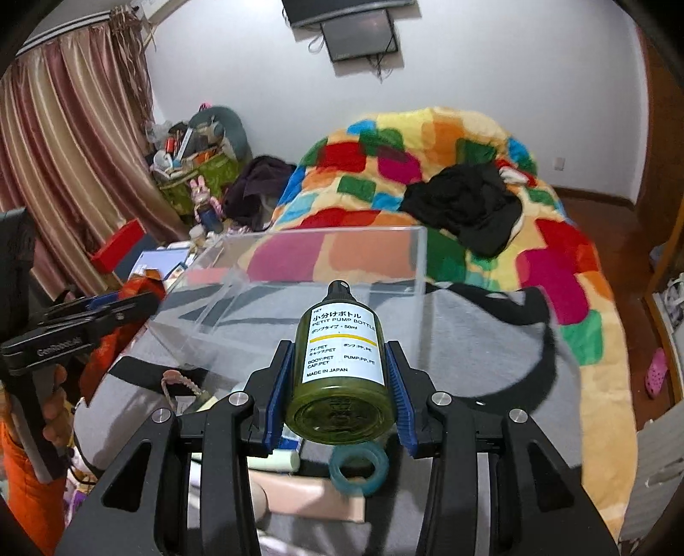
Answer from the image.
Prompt: Estimate the camera's range to the small green pump bottle.
Response: 84 millimetres

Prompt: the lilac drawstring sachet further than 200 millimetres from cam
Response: not in this picture

